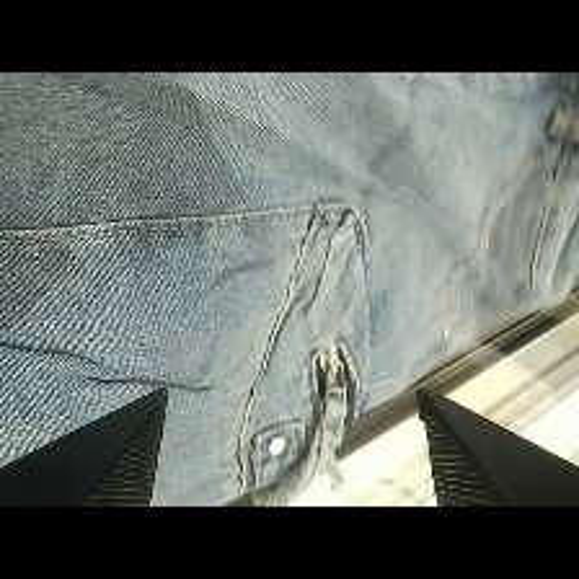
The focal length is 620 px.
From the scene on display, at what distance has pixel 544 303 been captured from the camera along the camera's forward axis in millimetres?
399

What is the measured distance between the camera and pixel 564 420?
0.433m

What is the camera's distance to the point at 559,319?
412mm

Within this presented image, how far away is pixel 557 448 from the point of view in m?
0.433

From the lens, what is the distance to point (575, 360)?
43.3 centimetres

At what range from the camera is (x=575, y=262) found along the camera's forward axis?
409 millimetres

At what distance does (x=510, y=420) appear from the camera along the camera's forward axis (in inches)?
15.64

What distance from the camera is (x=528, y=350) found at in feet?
1.306

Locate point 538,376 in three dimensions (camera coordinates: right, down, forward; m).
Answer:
(0.177, 0.050, 0.408)

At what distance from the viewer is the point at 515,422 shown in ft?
1.315
